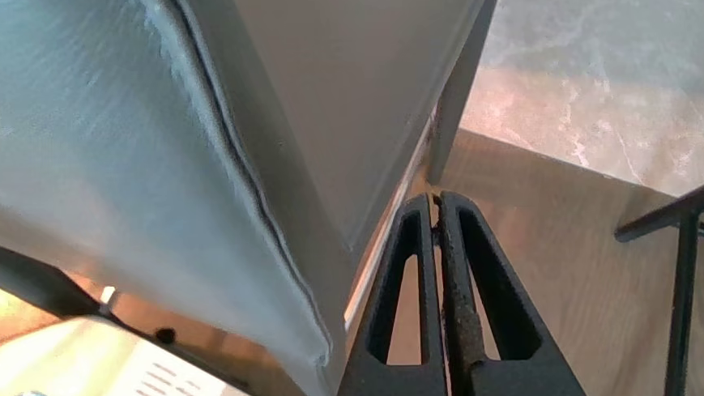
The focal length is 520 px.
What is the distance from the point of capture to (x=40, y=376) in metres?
0.54

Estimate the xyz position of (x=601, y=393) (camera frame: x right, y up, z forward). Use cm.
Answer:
(38.1, -29.7, 75.1)

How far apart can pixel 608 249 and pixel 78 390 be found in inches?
30.53

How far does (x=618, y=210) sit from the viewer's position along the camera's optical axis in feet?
2.86

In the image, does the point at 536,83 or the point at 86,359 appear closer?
the point at 86,359

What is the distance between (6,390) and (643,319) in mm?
853

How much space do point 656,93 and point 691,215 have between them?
40.3 centimetres

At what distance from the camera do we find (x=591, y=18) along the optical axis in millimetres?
1049

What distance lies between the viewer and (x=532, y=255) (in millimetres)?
841

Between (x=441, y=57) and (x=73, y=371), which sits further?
(x=73, y=371)

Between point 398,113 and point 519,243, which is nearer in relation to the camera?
point 398,113

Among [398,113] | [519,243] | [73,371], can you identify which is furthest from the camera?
[519,243]

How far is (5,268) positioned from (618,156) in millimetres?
914

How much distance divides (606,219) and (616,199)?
45 millimetres

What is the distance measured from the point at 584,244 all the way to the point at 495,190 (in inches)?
6.87

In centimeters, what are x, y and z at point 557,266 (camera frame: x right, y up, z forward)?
(34.0, -11.2, 83.2)

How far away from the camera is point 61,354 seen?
551 millimetres

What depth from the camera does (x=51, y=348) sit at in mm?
555

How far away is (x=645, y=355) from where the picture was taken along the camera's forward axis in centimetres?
76.9

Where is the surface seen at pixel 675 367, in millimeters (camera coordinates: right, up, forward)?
(383, -200, 577)

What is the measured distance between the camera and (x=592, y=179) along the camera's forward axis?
2.939 ft

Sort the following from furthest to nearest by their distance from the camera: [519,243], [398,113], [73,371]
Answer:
[519,243], [73,371], [398,113]

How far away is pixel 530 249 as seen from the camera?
33.28 inches
